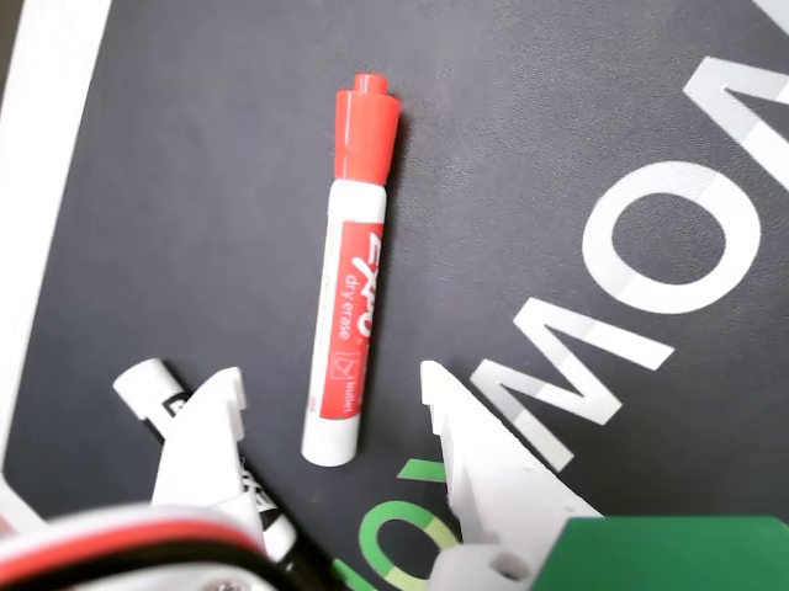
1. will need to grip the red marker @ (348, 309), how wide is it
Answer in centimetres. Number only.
2.2
